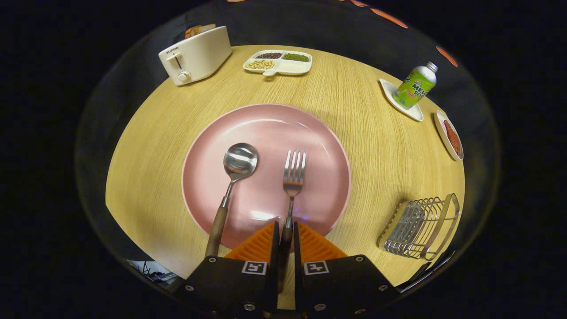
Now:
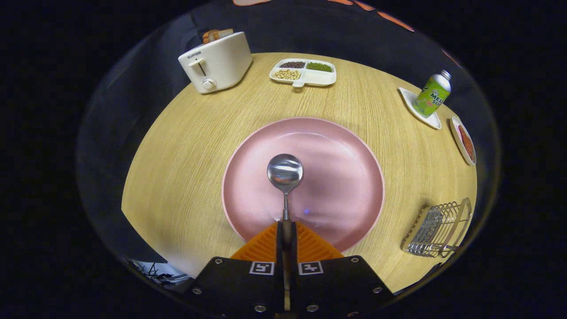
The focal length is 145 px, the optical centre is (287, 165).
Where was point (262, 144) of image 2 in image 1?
[224, 131]
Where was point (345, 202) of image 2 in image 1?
[308, 192]
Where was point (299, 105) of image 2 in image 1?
[267, 93]
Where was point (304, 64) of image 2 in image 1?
[281, 54]
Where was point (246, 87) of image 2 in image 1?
[220, 78]
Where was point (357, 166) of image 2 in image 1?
[322, 154]
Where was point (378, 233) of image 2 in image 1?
[347, 227]
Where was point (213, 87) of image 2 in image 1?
[188, 79]
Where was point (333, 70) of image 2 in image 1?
[309, 60]
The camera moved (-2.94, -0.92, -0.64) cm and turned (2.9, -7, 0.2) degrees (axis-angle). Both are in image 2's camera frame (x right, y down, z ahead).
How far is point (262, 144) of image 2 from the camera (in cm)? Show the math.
Same point in image 1: (224, 131)
Lens distortion: too large to triangulate
Depth by eye ≈ 19.7 cm
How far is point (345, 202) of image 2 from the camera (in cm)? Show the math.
Same point in image 1: (308, 192)
Lens distortion: too large to triangulate
Depth by eye ≈ 16.9 cm
